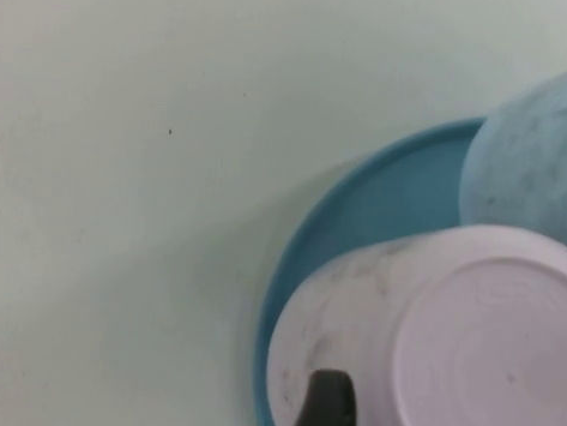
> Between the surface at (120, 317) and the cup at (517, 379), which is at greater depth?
The surface at (120, 317).
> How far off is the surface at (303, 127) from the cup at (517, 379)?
180 millimetres.
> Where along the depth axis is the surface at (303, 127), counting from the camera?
297 millimetres.
